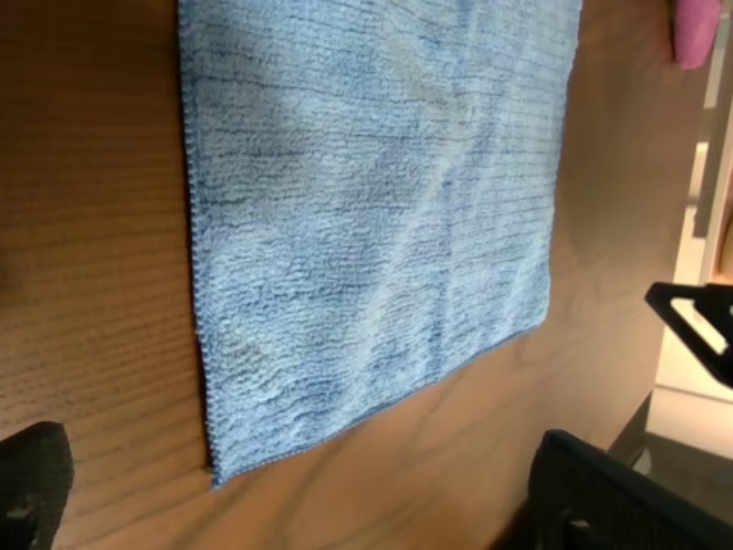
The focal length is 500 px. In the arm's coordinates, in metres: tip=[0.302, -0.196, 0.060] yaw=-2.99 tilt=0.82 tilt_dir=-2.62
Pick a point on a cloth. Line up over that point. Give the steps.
Cloth: pixel (376, 106)
Where the gripper would land: (120, 357)
Gap right in the picture ~ 0.111 m
Gap up in the picture ~ 0.082 m
Picture right, in the arm's axes = (cos(yaw), sin(yaw)) = (cos(-2.99), sin(-2.99)) = (-0.989, -0.151)
Picture up, in the arm's axes = (-sin(yaw), cos(yaw)) = (0.151, -0.989)
Move = gap right * picture right + gap up * picture up = 0.111 * (-0.989, -0.151) + 0.082 * (0.151, -0.989) = (-0.097, -0.098) m
Target = tip + move = (0.302, -0.196) + (-0.097, -0.098) = (0.205, -0.294) m
Length of the move = sqrt((-0.097)**2 + (-0.098)**2) = 0.138 m
Already lined up (within 0.02 m)? 0.138 >= 0.02, so no
